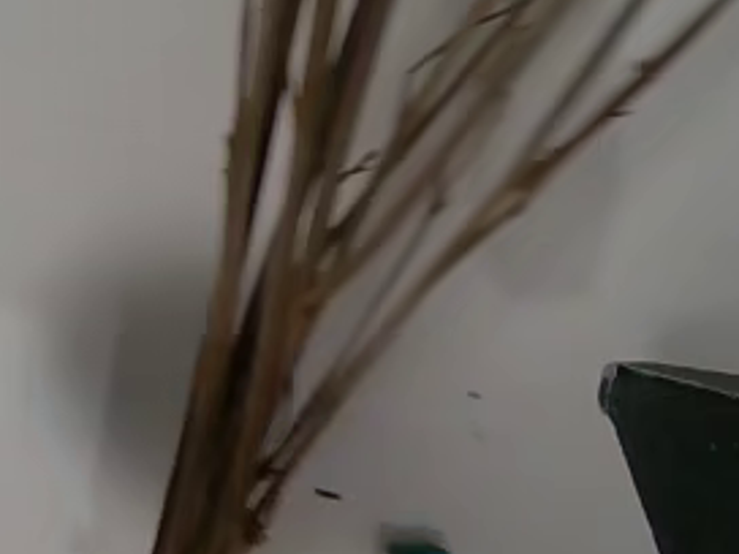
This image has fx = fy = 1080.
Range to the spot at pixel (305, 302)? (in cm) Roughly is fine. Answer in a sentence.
The distance from the camera to the spot at pixel (305, 302) is 10 centimeters.
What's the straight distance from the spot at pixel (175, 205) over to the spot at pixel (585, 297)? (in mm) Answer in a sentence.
Taking depth into account, the spot at pixel (175, 205) and the spot at pixel (585, 297) are 45 millimeters apart.
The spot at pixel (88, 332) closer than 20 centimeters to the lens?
Yes
